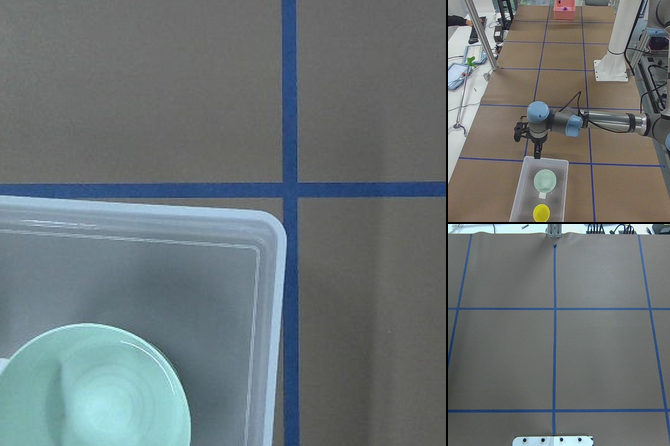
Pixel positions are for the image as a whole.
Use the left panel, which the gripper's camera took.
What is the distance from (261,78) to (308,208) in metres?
0.09

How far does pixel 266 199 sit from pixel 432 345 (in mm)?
143

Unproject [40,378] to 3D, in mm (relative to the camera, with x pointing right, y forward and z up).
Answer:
(-116, 361, -100)

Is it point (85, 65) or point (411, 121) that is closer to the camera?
point (411, 121)

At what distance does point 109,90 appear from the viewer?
1.230ft

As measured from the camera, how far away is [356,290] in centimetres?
35.0

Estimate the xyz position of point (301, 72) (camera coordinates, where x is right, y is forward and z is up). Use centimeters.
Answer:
(5.3, 36.2, 10.1)

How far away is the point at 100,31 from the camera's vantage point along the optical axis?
378 millimetres

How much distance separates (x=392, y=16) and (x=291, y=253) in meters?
0.17

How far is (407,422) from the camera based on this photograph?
34.2cm

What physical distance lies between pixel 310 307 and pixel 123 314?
0.12 m

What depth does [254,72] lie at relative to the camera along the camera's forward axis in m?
0.36

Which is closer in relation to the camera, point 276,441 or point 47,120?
point 276,441

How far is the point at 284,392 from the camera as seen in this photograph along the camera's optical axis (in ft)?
1.16

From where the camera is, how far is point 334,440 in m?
0.35

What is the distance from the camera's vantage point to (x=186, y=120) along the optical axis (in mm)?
368

